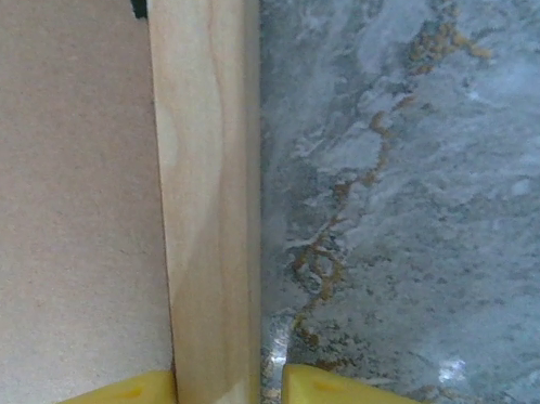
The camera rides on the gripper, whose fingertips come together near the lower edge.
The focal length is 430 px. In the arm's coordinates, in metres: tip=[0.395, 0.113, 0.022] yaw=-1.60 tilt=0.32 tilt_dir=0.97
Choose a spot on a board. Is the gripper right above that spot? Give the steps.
Board: pixel (202, 7)
Where the gripper would land: (228, 387)
Offset right in the picture: about -0.001 m
Offset up in the picture: about 0.075 m
Picture right, in the arm's axes = (cos(yaw), sin(yaw)) = (cos(-1.60), sin(-1.60)) = (-0.029, -1.000)
Picture up, in the arm's axes = (-sin(yaw), cos(yaw)) = (1.000, -0.029)
Move = offset right * picture right + offset up * picture up = -0.001 * (-0.029, -1.000) + 0.075 * (1.000, -0.029) = (0.075, -0.001) m
New position = tip + move = (0.395, 0.113) + (0.075, -0.001) = (0.470, 0.112) m
Distance to move = sqrt(0.075^2 + (-0.001)^2) = 0.075 m
Lined up (within 0.02 m)? 0.075 >= 0.02, so no
